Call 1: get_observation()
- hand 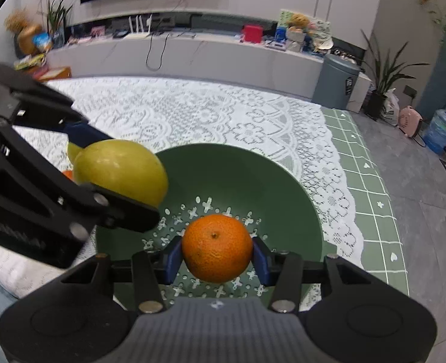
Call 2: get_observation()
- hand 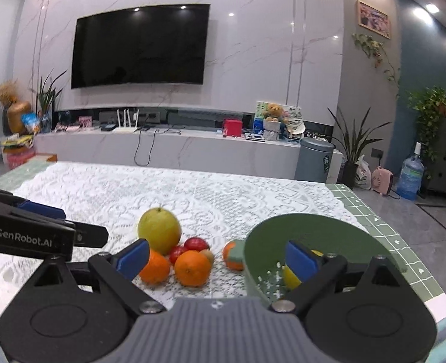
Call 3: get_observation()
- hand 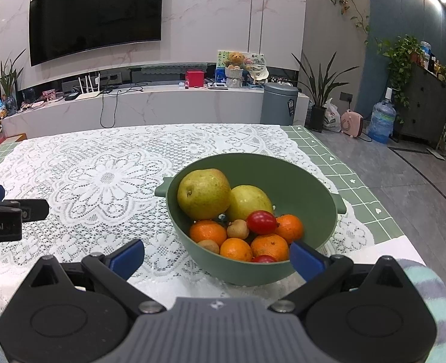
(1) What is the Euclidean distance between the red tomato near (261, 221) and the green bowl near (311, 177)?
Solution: ~100 millimetres
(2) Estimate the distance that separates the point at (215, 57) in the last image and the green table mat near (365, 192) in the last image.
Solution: ~1656 millimetres
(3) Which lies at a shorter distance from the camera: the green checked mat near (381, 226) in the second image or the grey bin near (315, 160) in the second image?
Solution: the green checked mat
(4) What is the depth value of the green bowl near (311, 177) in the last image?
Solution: ~292 millimetres
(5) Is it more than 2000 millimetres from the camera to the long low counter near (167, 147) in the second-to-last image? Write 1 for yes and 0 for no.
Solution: 0
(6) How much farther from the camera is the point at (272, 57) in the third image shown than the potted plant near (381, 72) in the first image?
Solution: 404 millimetres
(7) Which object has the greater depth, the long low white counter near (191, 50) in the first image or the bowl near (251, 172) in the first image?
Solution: the long low white counter
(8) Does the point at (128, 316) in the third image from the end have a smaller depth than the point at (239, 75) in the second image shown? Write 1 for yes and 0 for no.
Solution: 1
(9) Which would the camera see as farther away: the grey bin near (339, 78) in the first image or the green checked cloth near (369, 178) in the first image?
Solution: the grey bin
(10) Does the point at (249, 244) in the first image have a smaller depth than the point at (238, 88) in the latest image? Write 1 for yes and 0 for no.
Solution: 1
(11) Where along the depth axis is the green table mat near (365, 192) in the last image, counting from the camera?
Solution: ~410 millimetres
